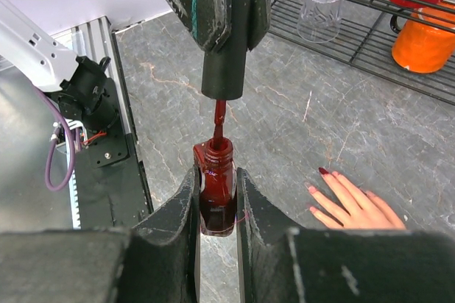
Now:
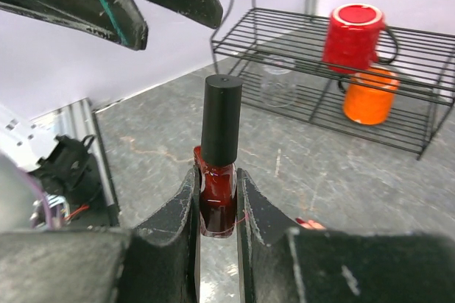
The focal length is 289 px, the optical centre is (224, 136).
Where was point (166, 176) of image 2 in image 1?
[186, 109]
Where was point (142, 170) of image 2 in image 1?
[161, 101]
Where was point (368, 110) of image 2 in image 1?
[423, 56]
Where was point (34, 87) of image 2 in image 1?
[49, 0]
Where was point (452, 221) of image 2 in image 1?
out of view
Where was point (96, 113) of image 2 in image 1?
[116, 34]
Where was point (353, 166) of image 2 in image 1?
[391, 118]
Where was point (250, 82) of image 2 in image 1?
[287, 10]
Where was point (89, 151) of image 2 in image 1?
[107, 75]
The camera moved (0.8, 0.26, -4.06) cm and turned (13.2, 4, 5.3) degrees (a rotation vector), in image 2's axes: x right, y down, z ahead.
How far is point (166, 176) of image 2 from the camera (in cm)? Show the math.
Same point in image 1: (186, 109)
Lens distortion: small
Without the rotation = (186, 109) rotated by (-13.2, -4, -5.3) degrees = (166, 181)
Disparity in y = 181 - 176 = 5 px, too small to triangulate
Depth ≈ 58.2 cm
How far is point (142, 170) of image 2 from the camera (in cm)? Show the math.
Same point in image 1: (161, 101)
Lens distortion: small
Without the rotation = (161, 101) rotated by (-13.2, -4, -5.3) degrees = (139, 175)
Disparity in y = 175 - 170 = 5 px, too small to triangulate
Depth ≈ 59.9 cm
